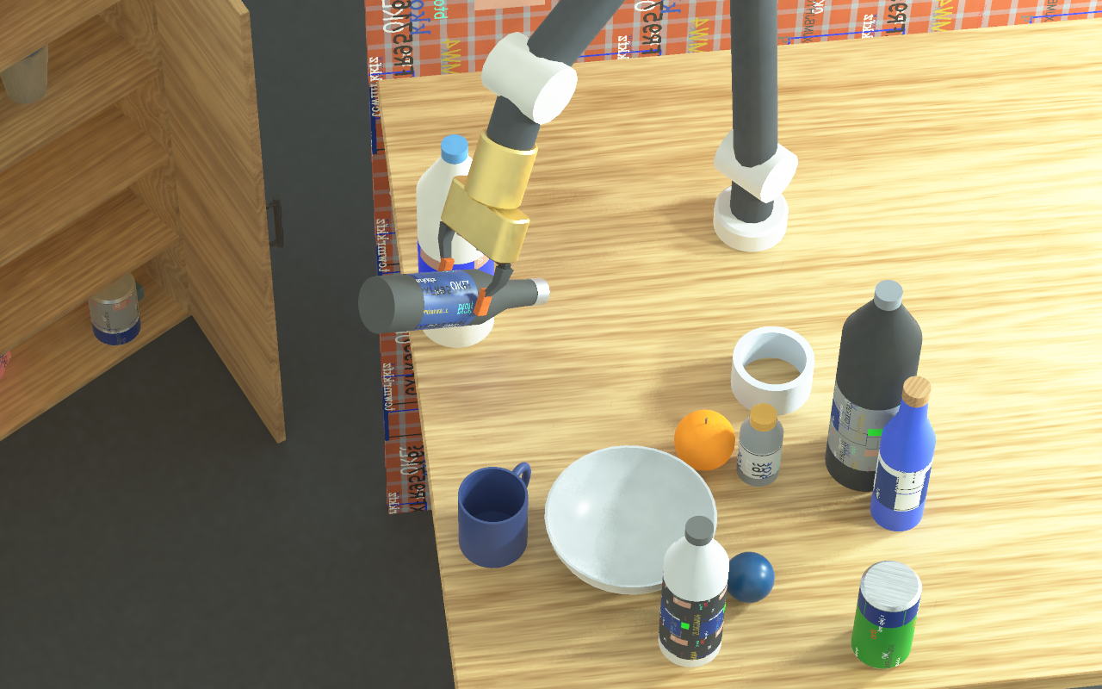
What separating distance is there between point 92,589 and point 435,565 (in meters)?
0.499

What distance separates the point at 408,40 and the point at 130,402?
1.128 meters

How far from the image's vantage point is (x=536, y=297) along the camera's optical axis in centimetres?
356.3

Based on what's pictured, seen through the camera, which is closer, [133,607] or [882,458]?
[882,458]

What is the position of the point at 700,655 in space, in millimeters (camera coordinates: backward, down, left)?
(-3582, 339, -163)

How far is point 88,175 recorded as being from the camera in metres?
4.766

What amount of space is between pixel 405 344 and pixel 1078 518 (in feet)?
3.826

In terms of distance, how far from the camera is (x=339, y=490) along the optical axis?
4.895 m

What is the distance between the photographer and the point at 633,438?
3786 millimetres

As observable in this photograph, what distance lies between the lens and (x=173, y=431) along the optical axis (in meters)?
4.956

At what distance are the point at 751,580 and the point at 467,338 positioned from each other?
18.92 inches

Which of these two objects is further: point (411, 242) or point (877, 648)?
point (411, 242)

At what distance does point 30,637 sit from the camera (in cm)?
472.9

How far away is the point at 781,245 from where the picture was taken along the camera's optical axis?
156.14 inches

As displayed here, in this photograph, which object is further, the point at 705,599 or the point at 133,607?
the point at 133,607

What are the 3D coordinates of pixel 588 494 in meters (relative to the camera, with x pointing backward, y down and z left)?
(-3.708, 0.169, -0.042)

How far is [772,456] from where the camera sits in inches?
145.95
